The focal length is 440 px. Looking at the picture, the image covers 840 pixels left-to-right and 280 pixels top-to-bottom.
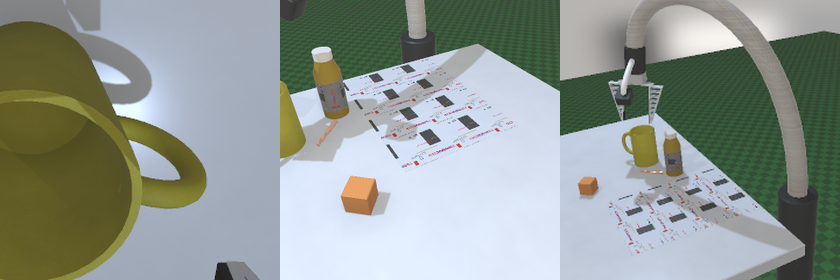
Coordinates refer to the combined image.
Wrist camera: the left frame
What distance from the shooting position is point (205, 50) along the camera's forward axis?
0.734ft

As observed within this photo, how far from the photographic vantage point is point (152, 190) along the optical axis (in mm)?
148

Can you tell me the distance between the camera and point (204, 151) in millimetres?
247

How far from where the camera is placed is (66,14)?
0.202 m

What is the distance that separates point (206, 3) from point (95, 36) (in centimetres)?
5.3

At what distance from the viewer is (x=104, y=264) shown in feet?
0.873

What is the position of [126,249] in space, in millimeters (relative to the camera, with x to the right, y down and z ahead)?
(-8, 66, 265)

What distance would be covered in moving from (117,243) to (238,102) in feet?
0.417

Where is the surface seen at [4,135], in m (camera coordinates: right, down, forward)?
(-0.067, -0.003, 0.214)

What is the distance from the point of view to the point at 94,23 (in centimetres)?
20.6

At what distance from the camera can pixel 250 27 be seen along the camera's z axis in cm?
22.4

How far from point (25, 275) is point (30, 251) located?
12 mm

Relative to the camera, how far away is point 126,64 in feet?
0.714
